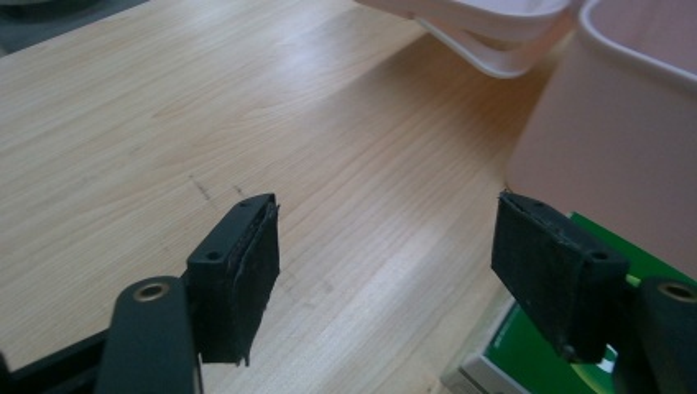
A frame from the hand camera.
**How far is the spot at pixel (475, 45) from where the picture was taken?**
about 12.8 inches

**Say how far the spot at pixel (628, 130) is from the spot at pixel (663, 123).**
about 0.7 inches

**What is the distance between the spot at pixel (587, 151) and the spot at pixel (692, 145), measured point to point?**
about 2.1 inches

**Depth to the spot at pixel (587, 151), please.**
about 9.8 inches

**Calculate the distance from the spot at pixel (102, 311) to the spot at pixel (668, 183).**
about 14.7 inches

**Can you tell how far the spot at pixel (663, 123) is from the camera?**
about 8.2 inches

